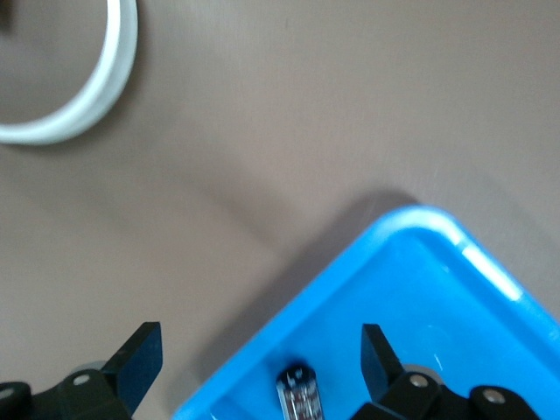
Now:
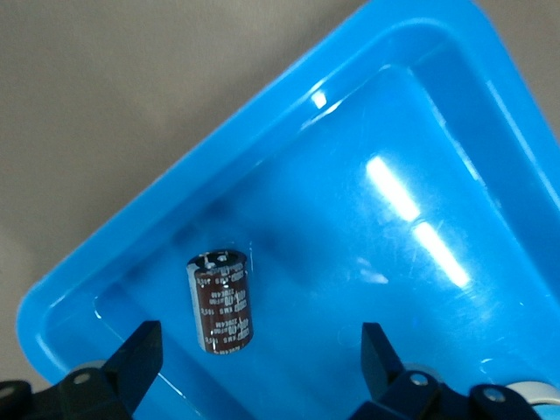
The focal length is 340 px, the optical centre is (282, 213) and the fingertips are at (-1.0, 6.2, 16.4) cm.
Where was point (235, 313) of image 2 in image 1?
[313, 416]
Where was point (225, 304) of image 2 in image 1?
[306, 411]
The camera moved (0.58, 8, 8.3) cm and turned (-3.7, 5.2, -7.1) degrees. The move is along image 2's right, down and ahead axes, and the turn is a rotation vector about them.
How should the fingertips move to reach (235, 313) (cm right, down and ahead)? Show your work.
In image 1: (313, 416)
Lens distortion: small
With the camera's turn undone = (313, 416) rotated by (3.7, -5.2, 7.1) degrees = (259, 387)
Disparity in y = 387 - 313 = 74 px
Pixels from centre = 387 - 213 = 174 px
Depth = (focal length * move down - pixels from centre * move ahead) / disparity = (340 * 8 - 174 * 8.3) / 74 = (2720 - 1444.2) / 74 = 1275.8 / 74 = 17.2 cm
Right of the camera = (x - centre x) * depth / focal length = (235 - 282) * 17.2 / 340 = -2.4 cm
Down from the camera = (y - centre y) * depth / focal length = (313 - 213) * 17.2 / 340 = 5.1 cm
Offset = (right, down, depth) - fingertips = (-2.4, 5.1, 17.2) - (-1.0, 6.2, 16.4) = (-1.4, -1.1, 0.8) cm
Between the fingers? maybe
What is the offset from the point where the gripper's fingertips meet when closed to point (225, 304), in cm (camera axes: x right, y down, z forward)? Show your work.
In image 1: (306, 411)
Lens distortion: small
With the camera's turn undone = (306, 411) rotated by (3.7, -5.2, 7.1) degrees = (252, 382)
Disparity in y = 382 - 304 = 78 px
Pixels from centre = 382 - 213 = 169 px
Depth = (focal length * move down - pixels from centre * move ahead) / disparity = (340 * 8 - 169 * 8.3) / 78 = (2720 - 1402.7) / 78 = 1317.3 / 78 = 16.9 cm
Right of the camera = (x - centre x) * depth / focal length = (225 - 282) * 16.9 / 340 = -2.8 cm
Down from the camera = (y - centre y) * depth / focal length = (304 - 213) * 16.9 / 340 = 4.5 cm
Offset = (right, down, depth) - fingertips = (-2.8, 4.5, 16.9) - (-1.0, 6.2, 16.4) = (-1.8, -1.7, 0.5) cm
Between the fingers? maybe
